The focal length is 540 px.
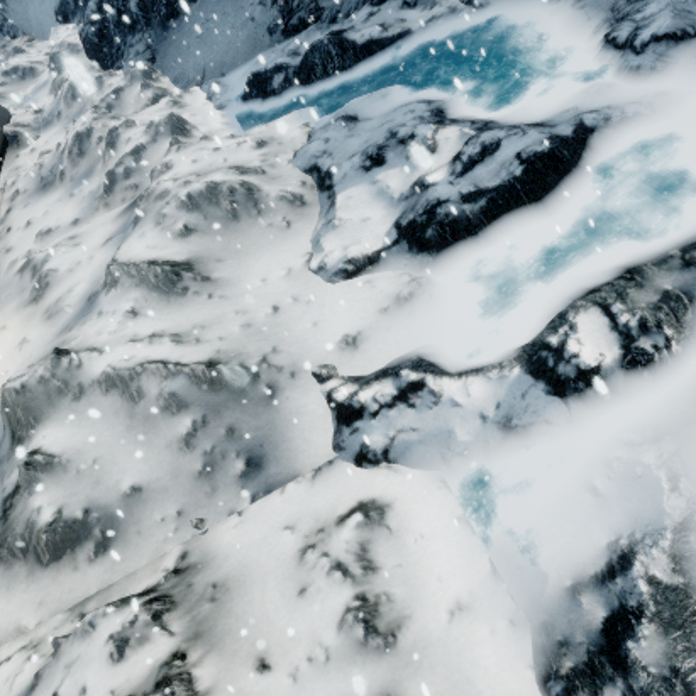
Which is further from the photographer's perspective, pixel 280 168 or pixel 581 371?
pixel 280 168

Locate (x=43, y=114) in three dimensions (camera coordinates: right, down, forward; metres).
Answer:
(-8.81, -6.87, 17.69)

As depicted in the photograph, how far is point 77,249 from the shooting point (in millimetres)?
10312

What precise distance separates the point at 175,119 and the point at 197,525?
9.16 m

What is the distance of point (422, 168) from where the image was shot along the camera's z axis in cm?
753

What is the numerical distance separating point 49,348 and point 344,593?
6.26 meters

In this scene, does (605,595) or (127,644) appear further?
(127,644)

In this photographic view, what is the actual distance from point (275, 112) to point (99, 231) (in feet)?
14.5

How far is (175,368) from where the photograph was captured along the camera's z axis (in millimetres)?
6560

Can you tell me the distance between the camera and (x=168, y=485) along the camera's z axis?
6059 millimetres

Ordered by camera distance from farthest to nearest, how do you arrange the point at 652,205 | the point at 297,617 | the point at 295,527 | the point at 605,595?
1. the point at 652,205
2. the point at 295,527
3. the point at 297,617
4. the point at 605,595

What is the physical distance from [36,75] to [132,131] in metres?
12.8

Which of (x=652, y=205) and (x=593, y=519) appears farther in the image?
(x=652, y=205)

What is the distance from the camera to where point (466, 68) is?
9.34 metres

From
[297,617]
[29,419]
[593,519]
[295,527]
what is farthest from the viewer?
[29,419]

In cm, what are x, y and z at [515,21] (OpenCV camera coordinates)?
(288, -549, 902)

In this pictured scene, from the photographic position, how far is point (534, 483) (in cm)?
466

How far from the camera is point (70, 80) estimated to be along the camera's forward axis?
16.8 m

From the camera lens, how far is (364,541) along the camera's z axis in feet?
15.2

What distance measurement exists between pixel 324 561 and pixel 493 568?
141 centimetres

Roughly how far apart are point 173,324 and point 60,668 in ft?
13.3

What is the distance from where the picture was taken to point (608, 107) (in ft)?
21.2

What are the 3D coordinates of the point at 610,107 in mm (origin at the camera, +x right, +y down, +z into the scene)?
(3284, -2978, 6451)
